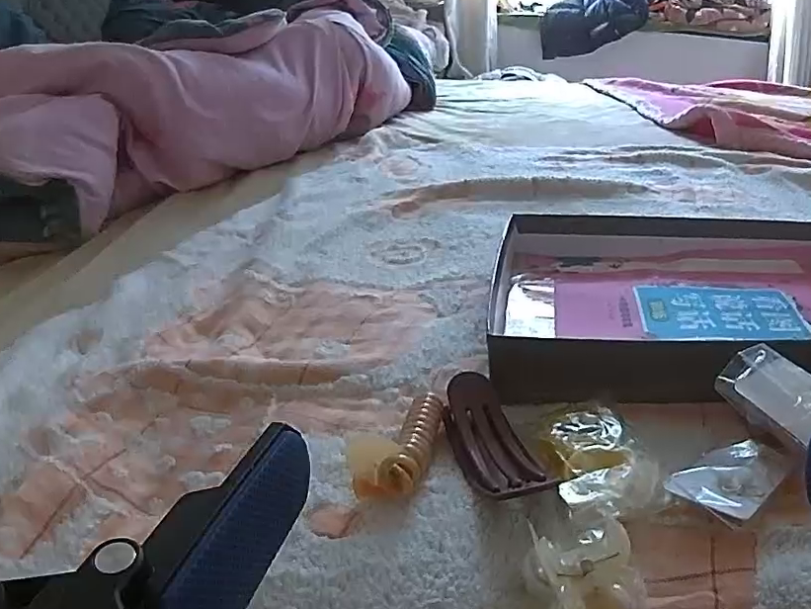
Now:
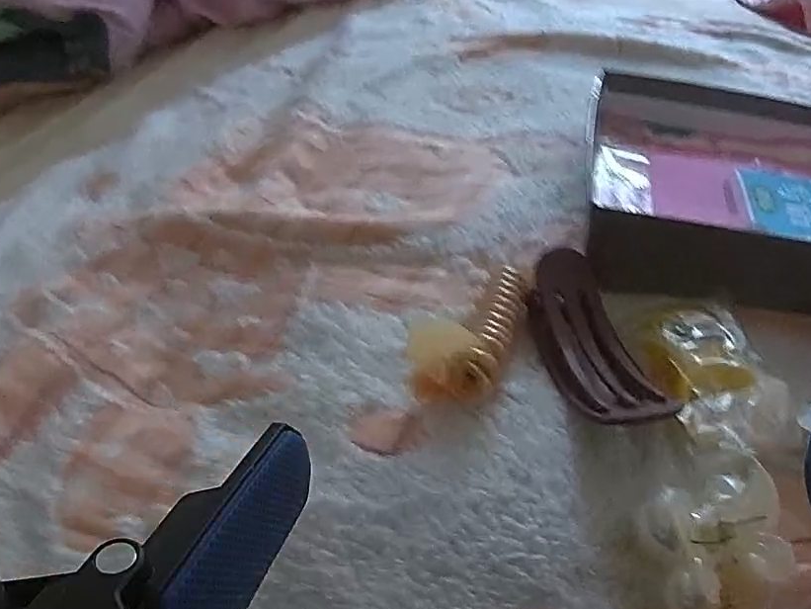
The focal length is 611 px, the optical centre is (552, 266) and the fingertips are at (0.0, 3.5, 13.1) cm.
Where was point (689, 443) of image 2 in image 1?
[568, 510]
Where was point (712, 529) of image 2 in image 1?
[576, 566]
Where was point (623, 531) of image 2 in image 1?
[518, 579]
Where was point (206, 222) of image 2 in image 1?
[183, 370]
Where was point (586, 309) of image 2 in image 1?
[489, 419]
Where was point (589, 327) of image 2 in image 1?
[492, 432]
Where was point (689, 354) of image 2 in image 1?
[570, 444]
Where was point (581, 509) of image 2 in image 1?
[483, 565]
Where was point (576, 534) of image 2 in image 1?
[479, 583]
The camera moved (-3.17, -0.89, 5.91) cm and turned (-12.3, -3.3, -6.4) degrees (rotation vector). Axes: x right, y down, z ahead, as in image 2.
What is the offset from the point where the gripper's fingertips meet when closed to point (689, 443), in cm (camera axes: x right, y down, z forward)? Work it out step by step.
In image 1: (568, 510)
Lens distortion: small
Corrected for the turn = (568, 510) rotated by (12.3, 3.3, 6.4) degrees = (583, 371)
Disparity in x = 583 - 689 = -106 px
Pixels from centre = 583 - 552 = 31 px
Depth = (focal length · move right - pixels from centre · move ahead) / disparity = (611 · (-3.17) - 31 · 5.91) / (-106) = (-1936.87 - 183.21) / (-106) = -2120.08 / (-106) = 20.0 cm
Right of the camera ≈ 4.7 cm
Down from the camera ≈ 6.1 cm
Offset = (right, down, depth) - fingertips = (4.7, 6.1, 20.0) - (0.0, 3.5, 13.1) = (4.7, 2.6, 6.9) cm
Would closing now pinch that exact spot? no
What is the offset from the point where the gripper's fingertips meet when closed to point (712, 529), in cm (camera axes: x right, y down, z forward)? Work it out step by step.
In image 1: (576, 566)
Lens distortion: too large to triangulate
Estimated depth ≈ 14.4 cm
Right of the camera ≈ 4.1 cm
Down from the camera ≈ 6.8 cm
Offset = (right, down, depth) - fingertips = (4.1, 6.8, 14.4) - (0.0, 3.5, 13.1) = (4.1, 3.3, 1.3) cm
Would closing now pinch that exact spot? no
